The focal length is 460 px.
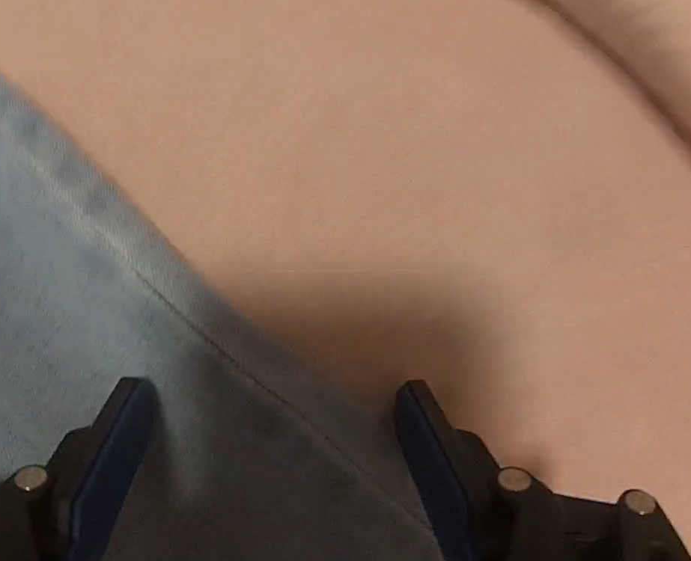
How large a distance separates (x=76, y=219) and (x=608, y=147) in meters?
0.18

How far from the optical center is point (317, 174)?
0.12m

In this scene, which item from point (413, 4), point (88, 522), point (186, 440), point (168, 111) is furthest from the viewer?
point (413, 4)

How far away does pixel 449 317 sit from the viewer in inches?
4.60

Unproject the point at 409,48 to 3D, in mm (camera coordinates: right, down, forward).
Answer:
(25, -79, 147)

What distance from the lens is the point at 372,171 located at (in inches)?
4.99

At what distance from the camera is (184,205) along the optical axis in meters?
0.11

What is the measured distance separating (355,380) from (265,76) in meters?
0.09

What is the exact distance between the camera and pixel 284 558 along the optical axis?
10.0 centimetres

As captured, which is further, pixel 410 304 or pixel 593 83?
pixel 593 83

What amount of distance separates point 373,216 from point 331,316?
0.097 ft

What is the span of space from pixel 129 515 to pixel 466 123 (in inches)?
5.80

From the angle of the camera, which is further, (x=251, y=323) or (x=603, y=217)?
(x=603, y=217)

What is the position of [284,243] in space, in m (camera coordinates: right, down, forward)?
(-0.015, -0.009, 0.115)

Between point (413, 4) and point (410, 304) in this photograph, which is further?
point (413, 4)

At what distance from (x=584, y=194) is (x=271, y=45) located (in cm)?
11.4

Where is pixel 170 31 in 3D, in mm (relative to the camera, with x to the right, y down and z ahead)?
(-57, -85, 134)

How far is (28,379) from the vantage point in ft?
0.32

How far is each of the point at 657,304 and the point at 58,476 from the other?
0.566ft

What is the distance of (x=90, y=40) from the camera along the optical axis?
0.13 meters

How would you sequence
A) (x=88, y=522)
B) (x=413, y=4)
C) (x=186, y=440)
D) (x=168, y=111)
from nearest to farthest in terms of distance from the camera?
(x=88, y=522) < (x=186, y=440) < (x=168, y=111) < (x=413, y=4)

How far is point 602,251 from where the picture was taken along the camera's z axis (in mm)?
133

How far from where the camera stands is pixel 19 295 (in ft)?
0.33
